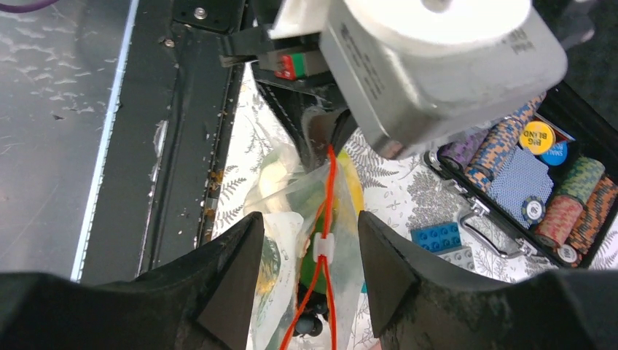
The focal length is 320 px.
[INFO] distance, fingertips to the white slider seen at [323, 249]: 0.029 m
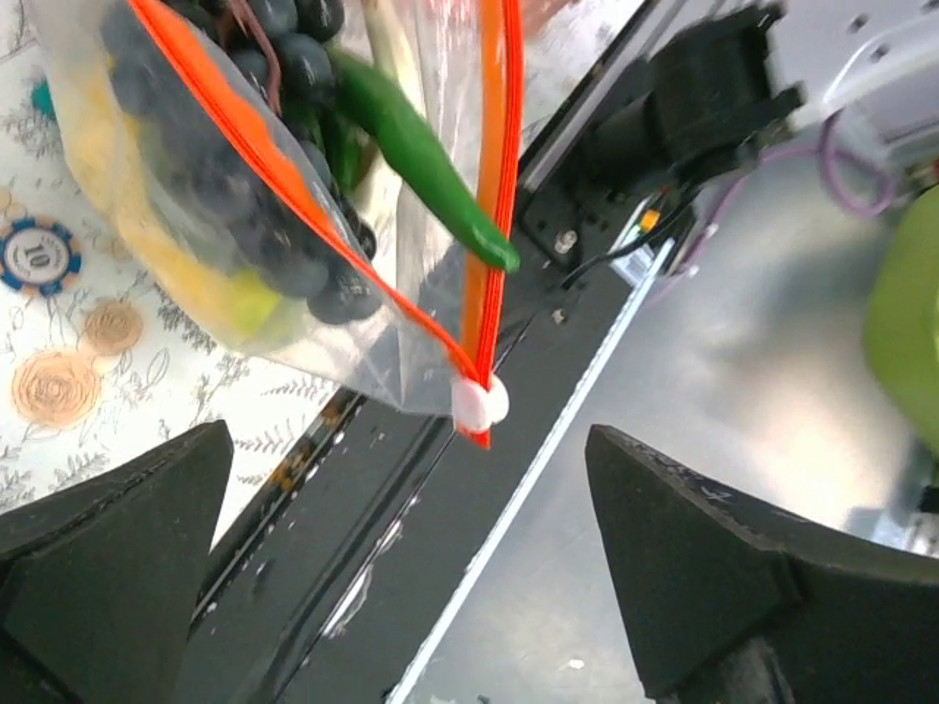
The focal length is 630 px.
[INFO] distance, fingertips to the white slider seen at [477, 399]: 0.036 m
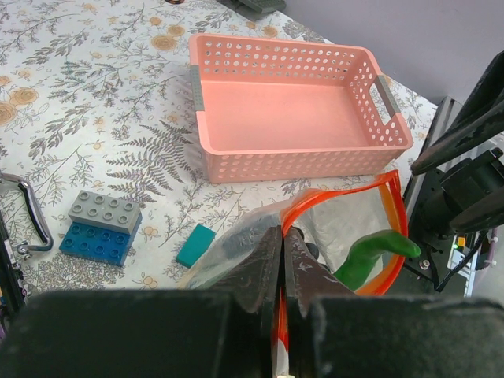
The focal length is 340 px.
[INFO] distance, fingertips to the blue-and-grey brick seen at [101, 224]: 0.292 m
